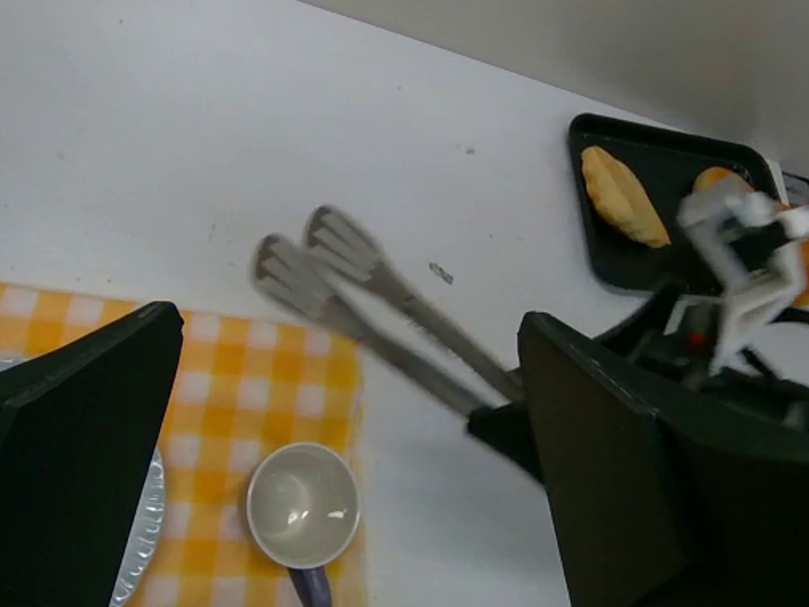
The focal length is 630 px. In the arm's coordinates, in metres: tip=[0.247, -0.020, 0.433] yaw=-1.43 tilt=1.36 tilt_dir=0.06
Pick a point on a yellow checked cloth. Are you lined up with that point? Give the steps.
Yellow checked cloth: at (260, 386)
Spot straight below the gripper: (187, 486)
Error right in the picture ≈ 0.049 m
Error up in the picture ≈ 0.082 m
Picture right, in the arm's axes = (cos(yaw), sin(yaw)) = (cos(-1.43), sin(-1.43)) = (0.140, -0.990)
Picture up, in the arm's axes = (-sin(yaw), cos(yaw)) = (0.990, 0.140)
Move = error right * picture right + error up * picture up = 0.049 * (0.140, -0.990) + 0.082 * (0.990, 0.140) = (0.088, -0.037) m
New position = tip + move = (0.247, -0.020) + (0.088, -0.037) = (0.335, -0.057) m
Distance to move = sqrt(0.088^2 + (-0.037)^2) = 0.095 m
Lined up (within 0.02 m)? 0.095 >= 0.02, so no
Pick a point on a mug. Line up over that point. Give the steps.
Mug: at (301, 490)
Spot straight below the gripper: (187, 486)
Error right in the picture ≈ 0.086 m
Error up in the picture ≈ -0.002 m
Picture right, in the arm's axes = (cos(yaw), sin(yaw)) = (cos(-1.43), sin(-1.43)) = (0.140, -0.990)
Picture up, in the arm's axes = (-sin(yaw), cos(yaw)) = (0.990, 0.140)
Move = error right * picture right + error up * picture up = 0.086 * (0.140, -0.990) + (-0.002) * (0.990, 0.140) = (0.010, -0.085) m
New position = tip + move = (0.247, -0.020) + (0.010, -0.085) = (0.257, -0.105) m
Distance to move = sqrt(0.010^2 + (-0.085)^2) = 0.086 m
Lined up already (within 0.02 m)? 0.086 >= 0.02, so no
